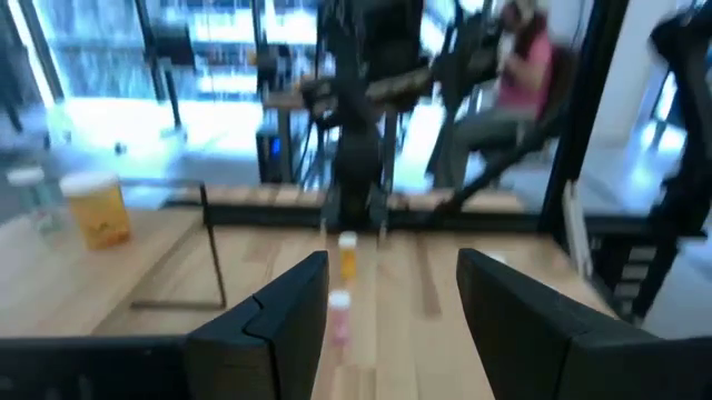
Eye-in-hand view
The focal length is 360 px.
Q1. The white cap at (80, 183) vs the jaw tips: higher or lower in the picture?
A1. higher

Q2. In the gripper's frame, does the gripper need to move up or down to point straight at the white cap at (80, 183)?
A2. down

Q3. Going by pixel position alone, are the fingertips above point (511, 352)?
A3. yes

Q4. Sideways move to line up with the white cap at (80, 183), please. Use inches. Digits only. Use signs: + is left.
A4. 10.2

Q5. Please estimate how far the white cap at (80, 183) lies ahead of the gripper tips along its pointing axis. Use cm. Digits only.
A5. 20.8

